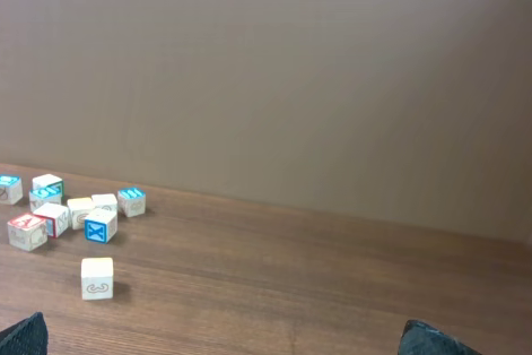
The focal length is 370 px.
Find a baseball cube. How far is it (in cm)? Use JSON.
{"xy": [52, 213], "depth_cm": 45.1}
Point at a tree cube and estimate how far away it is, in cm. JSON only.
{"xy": [27, 226], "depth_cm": 42.0}
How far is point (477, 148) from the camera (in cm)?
58.2
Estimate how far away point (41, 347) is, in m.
0.092
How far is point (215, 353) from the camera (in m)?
0.328
